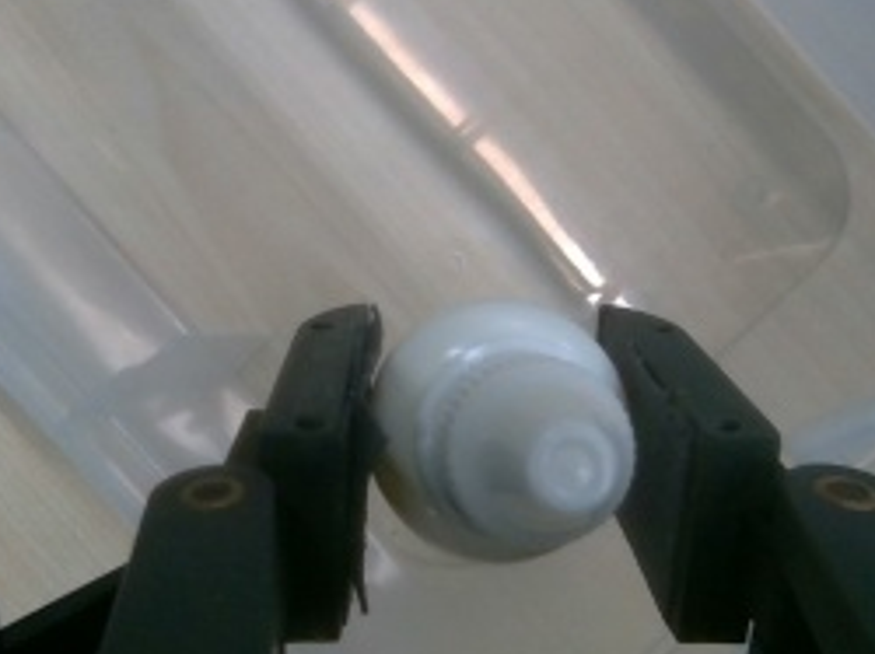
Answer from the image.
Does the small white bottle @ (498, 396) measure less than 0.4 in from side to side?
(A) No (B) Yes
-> A
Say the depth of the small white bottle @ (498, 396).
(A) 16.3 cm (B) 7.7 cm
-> B
